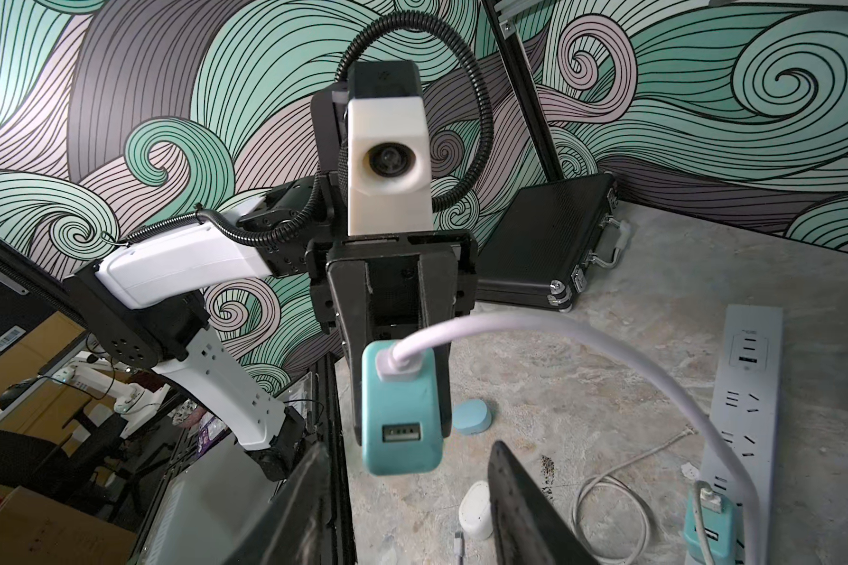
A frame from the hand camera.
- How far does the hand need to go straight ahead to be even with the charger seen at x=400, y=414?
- 1.0 centimeters
